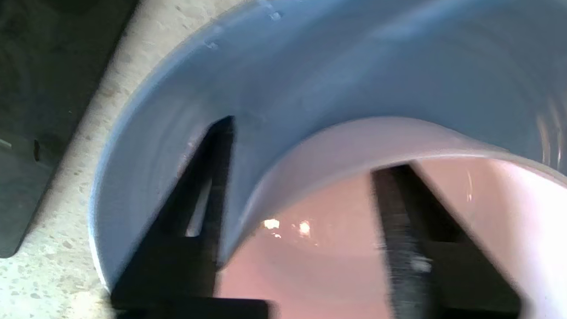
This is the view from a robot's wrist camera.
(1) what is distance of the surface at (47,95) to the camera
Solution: 121 mm.
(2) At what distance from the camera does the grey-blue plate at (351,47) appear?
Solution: 125 mm.
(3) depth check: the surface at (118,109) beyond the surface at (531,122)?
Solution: No.
